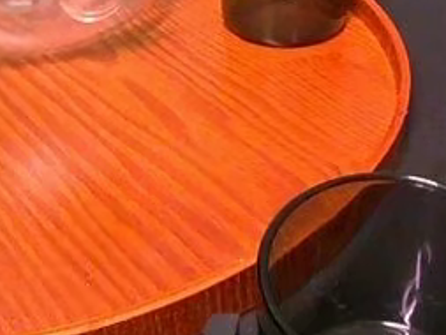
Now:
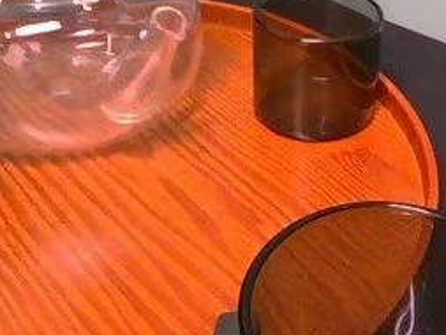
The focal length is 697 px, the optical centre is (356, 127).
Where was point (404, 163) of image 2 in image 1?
[376, 65]
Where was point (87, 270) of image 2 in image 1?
[44, 161]
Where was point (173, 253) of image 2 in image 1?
[135, 145]
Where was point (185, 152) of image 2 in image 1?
[151, 57]
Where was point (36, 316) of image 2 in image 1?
out of view
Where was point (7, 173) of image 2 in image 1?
out of view
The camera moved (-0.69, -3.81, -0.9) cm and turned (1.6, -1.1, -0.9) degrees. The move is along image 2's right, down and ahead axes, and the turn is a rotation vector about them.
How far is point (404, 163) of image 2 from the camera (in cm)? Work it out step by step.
In image 1: (376, 65)
Lens distortion: small
With the camera's turn undone = (376, 65) rotated by (-1.6, 1.1, 0.9) degrees = (390, 85)
Shift in y = 85 - 163 = -78 px
Pixels from centre = 85 - 127 = -42 px
Depth = (focal length * move down - pixels from centre * move ahead) / shift = (697 * (-3.81) - (-42) * (-0.9)) / (-78) = (-2655.57 - 37.8) / (-78) = -2693.37 / (-78) = 34.5 cm
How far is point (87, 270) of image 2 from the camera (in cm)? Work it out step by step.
In image 1: (44, 161)
Lens distortion: small
With the camera's turn undone = (44, 161) rotated by (-1.6, 1.1, 0.9) degrees = (59, 175)
Shift in y = 175 - 270 = -95 px
Pixels from centre = 175 - 127 = 48 px
Depth = (focal length * move down - pixels from centre * move ahead) / shift = (697 * (-3.81) - 48 * (-0.9)) / (-95) = (-2655.57 - (-43.2)) / (-95) = -2612.37 / (-95) = 27.5 cm
